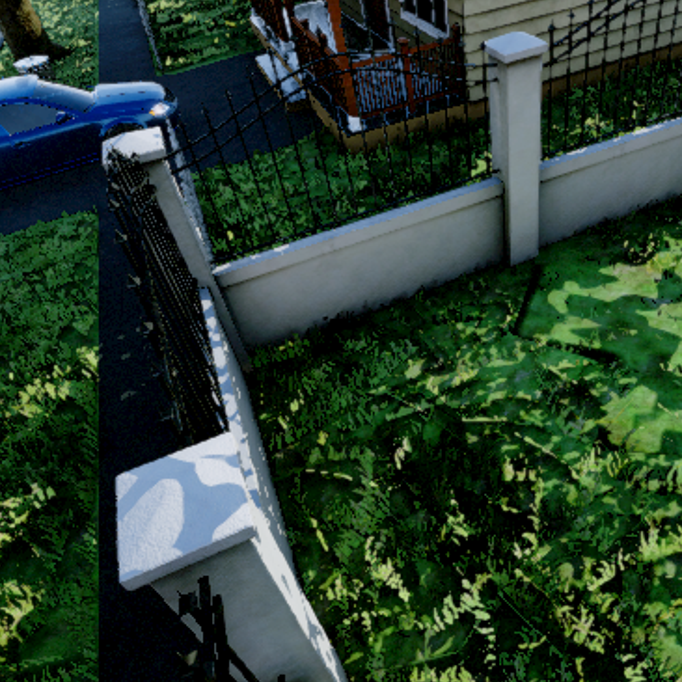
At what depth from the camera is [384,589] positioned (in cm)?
424

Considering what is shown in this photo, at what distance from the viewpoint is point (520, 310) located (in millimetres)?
5867

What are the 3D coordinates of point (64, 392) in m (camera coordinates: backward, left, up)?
(-6.55, 2.75, -0.49)

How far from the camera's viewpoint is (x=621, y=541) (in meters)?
4.07

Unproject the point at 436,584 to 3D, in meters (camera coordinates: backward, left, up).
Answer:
(-4.23, -0.69, -1.68)

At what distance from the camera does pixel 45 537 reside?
5123 millimetres

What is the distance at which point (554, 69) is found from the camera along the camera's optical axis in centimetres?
884

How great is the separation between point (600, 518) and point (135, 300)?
224 inches

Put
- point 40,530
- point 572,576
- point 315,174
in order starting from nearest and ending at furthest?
point 572,576
point 40,530
point 315,174

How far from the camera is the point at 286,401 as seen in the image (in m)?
5.54

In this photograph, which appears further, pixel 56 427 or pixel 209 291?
pixel 56 427

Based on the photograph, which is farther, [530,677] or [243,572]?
[530,677]

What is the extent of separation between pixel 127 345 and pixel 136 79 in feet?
30.7

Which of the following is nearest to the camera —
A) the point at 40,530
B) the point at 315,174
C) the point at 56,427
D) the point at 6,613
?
the point at 6,613

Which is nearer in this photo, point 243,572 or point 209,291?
point 243,572

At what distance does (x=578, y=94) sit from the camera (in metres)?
9.04

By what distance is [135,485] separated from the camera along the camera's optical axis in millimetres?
2282

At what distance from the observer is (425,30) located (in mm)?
9348

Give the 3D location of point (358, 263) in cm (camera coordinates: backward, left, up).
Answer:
(-591, -21, 78)

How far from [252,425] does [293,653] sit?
2.47 m

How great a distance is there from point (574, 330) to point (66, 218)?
749 cm

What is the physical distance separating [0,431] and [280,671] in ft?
15.0

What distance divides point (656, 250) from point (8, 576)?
6653 mm
